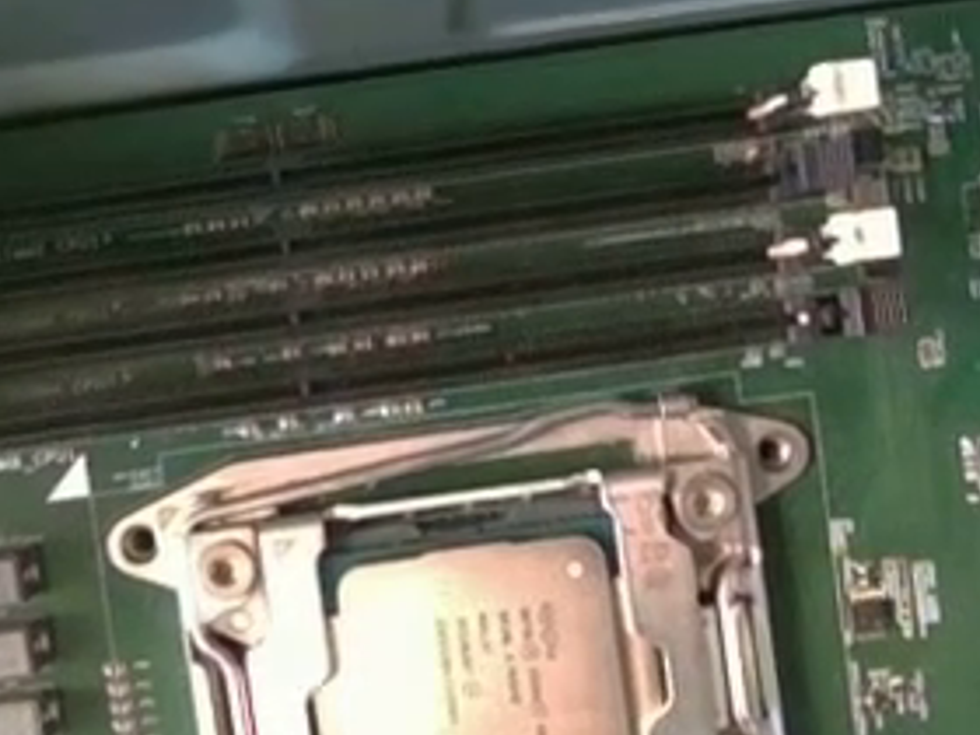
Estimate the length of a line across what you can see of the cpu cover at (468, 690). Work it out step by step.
True span: about 8.3 cm
Endpoints: (197, 731), (772, 646)
Apparent span = sqrt((772 - 197)^2 + (731 - 646)^2) = 581 px
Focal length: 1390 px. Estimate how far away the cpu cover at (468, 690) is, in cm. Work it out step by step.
Depth = focal length * true span / apparent span = 1390 * 8.3 / 581 = 19.9 cm
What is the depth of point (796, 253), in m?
0.198
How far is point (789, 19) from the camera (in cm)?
20.7
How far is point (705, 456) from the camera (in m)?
0.201
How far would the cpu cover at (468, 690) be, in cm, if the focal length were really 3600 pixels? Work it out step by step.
Depth = focal length * true span / apparent span = 3600 * 8.3 / 581 = 51.4 cm
